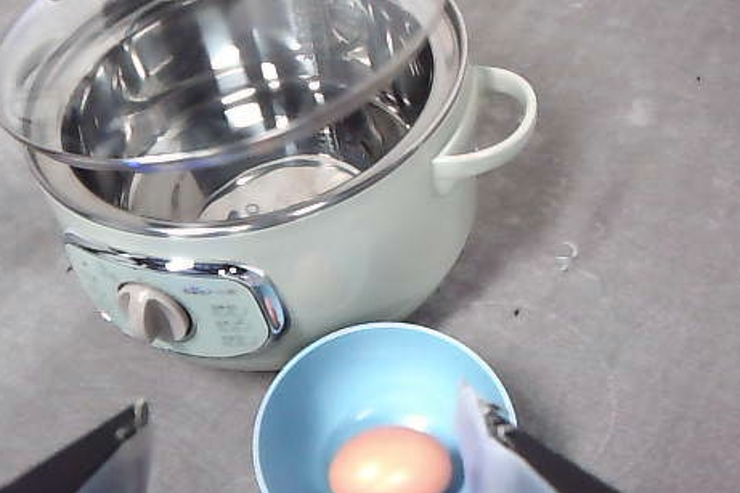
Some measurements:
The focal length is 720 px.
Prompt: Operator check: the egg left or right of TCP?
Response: right

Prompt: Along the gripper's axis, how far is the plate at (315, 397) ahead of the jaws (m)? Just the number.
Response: 0.211

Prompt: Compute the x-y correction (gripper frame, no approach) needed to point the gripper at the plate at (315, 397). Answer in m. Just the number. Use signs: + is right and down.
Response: [0.003, 0.119]

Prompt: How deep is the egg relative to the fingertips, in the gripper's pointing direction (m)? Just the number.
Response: 0.165

